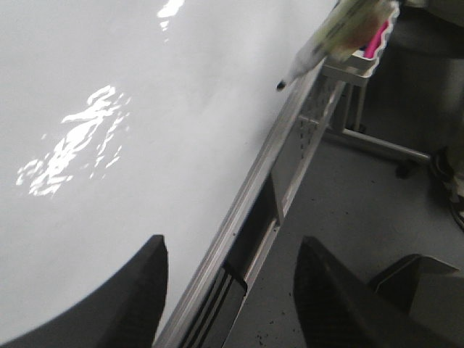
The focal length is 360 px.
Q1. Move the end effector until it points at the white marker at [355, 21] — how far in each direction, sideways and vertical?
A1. Right: 7.4 centimetres, then up: 7.4 centimetres

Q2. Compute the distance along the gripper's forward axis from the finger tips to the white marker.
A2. 12.7 centimetres

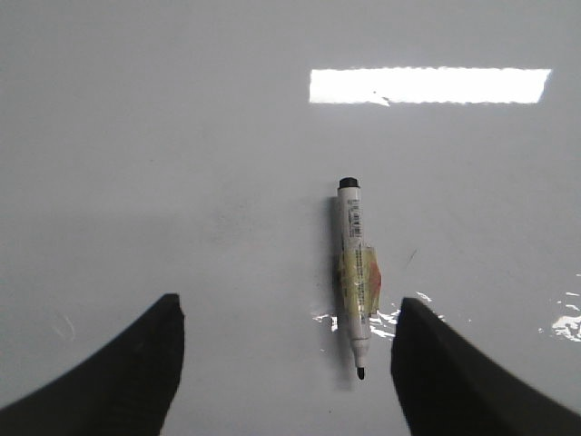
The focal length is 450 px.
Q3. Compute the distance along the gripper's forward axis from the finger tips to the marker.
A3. 16.0 centimetres

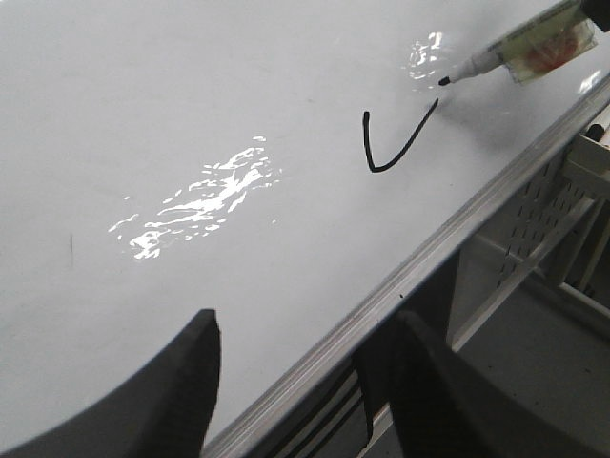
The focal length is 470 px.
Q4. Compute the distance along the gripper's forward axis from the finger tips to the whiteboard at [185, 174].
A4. 14.4 centimetres

